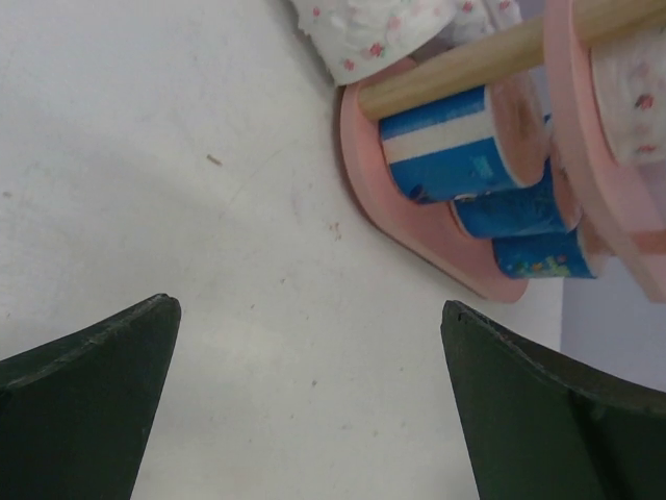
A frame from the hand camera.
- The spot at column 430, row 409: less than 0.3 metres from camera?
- no
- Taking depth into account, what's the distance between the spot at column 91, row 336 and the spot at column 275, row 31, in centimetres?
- approximately 31.9 centimetres
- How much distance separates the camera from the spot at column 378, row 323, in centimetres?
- approximately 41.9 centimetres
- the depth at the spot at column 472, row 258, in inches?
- approximately 19.8 inches
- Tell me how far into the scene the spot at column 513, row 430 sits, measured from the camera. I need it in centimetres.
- approximately 9.3 centimetres
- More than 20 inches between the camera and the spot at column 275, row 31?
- no
